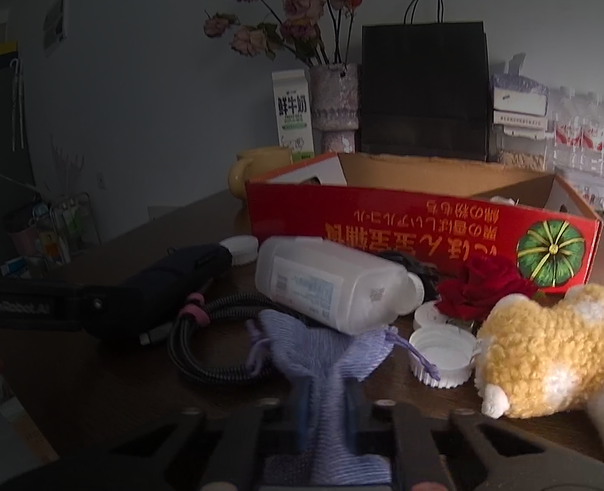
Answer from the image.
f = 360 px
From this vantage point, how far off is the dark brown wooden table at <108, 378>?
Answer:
That's 20.1 cm.
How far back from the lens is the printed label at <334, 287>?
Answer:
The depth is 20.5 cm.
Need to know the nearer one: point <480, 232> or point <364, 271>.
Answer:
point <364, 271>
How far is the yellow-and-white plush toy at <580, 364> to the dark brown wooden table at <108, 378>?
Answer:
Estimated: 27.0 cm.
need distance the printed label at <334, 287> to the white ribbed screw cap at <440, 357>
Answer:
My estimate is 7.2 cm.
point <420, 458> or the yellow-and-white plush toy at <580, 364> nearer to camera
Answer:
Point <420, 458>.
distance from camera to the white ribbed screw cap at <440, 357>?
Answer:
Depth: 17.5 cm.
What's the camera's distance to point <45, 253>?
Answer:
Somewhere near 168.1 cm.
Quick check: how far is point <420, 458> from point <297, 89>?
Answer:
Roughly 74.5 cm.
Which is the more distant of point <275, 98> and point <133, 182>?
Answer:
It would be point <133, 182>.
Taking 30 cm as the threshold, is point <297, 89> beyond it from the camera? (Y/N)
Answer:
Y
